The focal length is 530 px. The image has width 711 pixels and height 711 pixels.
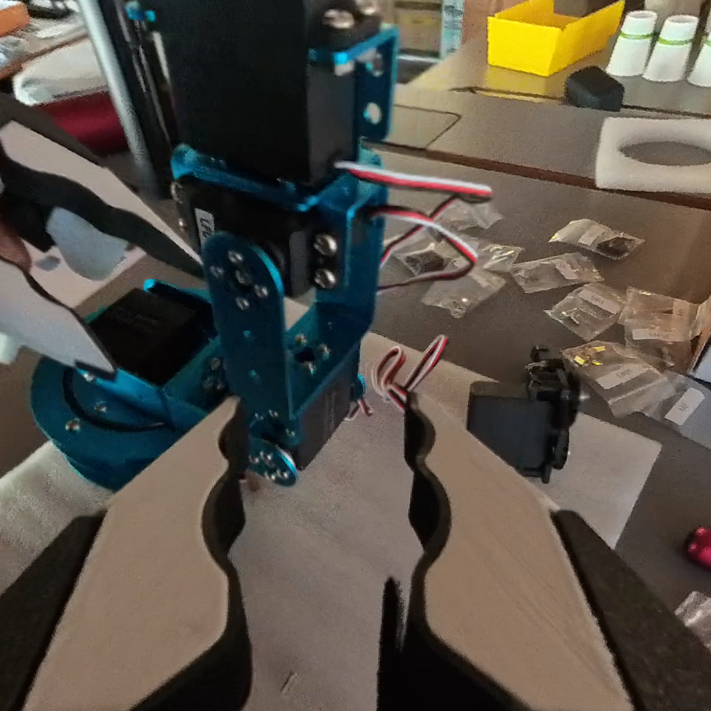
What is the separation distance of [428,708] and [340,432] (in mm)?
251

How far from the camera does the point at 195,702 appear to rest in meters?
0.06

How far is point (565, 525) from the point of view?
0.09 meters

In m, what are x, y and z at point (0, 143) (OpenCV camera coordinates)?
(-0.150, -0.085, 0.238)

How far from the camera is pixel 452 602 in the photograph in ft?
0.23

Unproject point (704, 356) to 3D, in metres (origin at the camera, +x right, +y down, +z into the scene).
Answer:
(0.206, 0.006, 0.329)

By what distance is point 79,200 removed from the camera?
0.813 feet

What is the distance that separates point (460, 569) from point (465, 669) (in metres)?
0.02

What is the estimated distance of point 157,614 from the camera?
67mm

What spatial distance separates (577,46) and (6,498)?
1692 millimetres

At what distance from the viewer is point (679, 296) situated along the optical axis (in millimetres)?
403

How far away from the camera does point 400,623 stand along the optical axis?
22.8cm

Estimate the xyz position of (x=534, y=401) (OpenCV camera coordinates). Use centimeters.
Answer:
(8.7, 2.6, 26.2)

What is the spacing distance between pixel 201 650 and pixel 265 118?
11.5 cm

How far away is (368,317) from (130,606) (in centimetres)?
14.2

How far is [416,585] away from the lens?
0.07 metres

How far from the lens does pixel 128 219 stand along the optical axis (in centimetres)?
25.0
